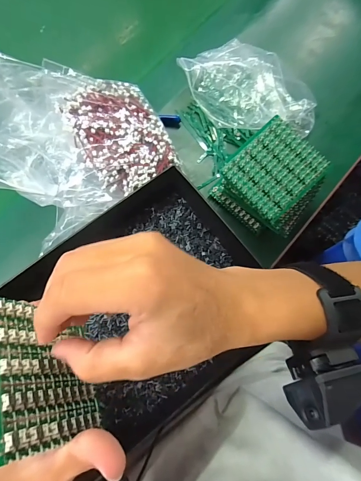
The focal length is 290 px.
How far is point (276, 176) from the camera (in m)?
0.305
